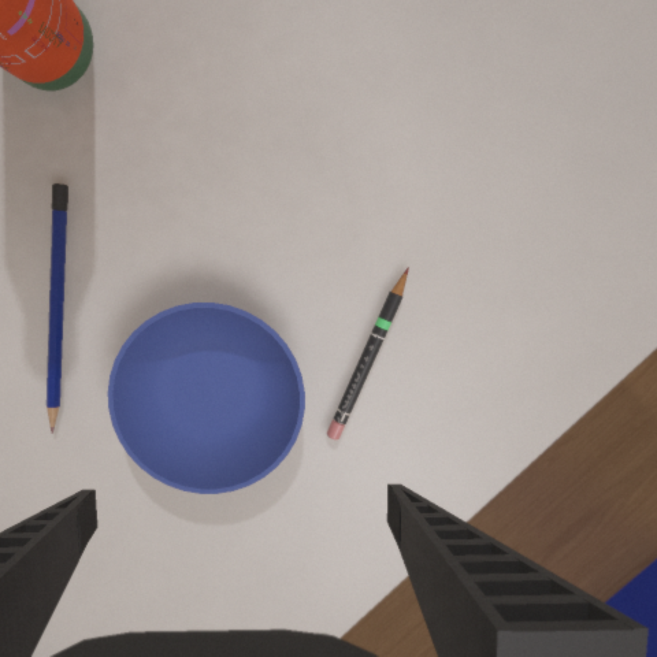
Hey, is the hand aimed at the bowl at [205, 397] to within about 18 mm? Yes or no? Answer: No
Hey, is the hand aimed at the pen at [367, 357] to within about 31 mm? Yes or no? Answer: No
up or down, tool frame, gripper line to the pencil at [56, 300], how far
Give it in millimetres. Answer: In gripper coordinates, the vertical delta from the gripper's pointing axis to the pencil at [56, 300] is 52 mm up.
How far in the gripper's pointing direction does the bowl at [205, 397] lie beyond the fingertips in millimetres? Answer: The gripper's remaining advance to be level with the bowl at [205, 397] is 151 mm.
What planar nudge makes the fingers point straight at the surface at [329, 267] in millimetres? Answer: To point right at the surface at [329, 267], I need to shift 44 mm to the right and 71 mm up.
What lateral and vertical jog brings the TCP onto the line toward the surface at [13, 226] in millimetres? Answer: The horizontal and vertical correction to target the surface at [13, 226] is 141 mm to the left and 95 mm up.
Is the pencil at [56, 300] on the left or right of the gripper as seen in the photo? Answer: In the photo, the pencil at [56, 300] is found to the left of the gripper.
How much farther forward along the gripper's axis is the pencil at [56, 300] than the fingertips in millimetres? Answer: Only counting the approach direction, the pencil at [56, 300] is forward of the fingertip plane by 149 mm.
